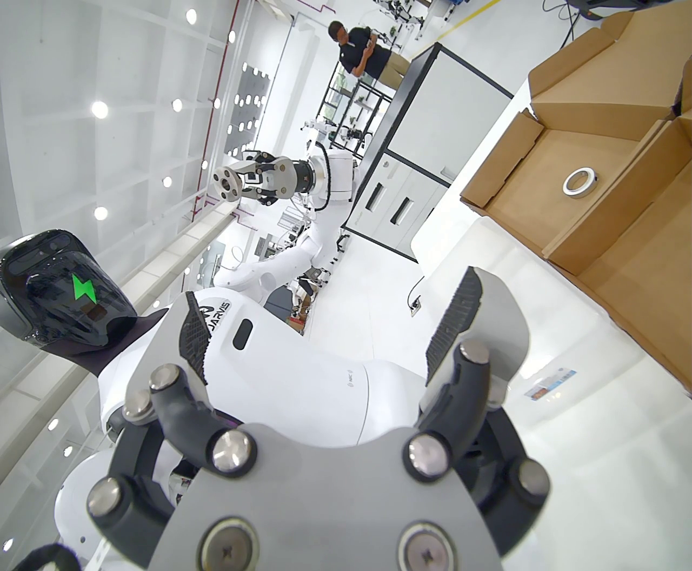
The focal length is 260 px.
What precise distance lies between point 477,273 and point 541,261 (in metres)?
0.439

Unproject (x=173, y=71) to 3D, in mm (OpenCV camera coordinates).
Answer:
(-2994, -3949, 4736)

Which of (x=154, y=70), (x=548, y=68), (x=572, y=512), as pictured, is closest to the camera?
(x=572, y=512)

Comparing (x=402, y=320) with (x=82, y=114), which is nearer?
(x=402, y=320)

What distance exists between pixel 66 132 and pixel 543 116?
5.437 meters

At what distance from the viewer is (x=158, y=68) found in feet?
14.506

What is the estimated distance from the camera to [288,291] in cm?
585.8

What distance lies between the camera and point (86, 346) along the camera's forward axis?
0.432 metres

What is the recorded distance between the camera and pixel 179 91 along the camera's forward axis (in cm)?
506.2

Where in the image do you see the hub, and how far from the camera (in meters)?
(225, 182), 0.417 meters

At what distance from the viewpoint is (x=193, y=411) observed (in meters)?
0.066

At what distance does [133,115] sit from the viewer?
435.4 centimetres

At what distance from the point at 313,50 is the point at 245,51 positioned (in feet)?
5.288

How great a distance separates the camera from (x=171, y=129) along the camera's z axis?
17.257 ft

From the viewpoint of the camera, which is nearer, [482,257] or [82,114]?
[482,257]

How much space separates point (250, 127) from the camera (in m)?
6.351

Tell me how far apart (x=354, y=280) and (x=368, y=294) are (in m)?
0.784

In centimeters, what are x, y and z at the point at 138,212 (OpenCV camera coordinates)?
(-399.0, -134.8, 531.7)

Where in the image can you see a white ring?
[579,179]
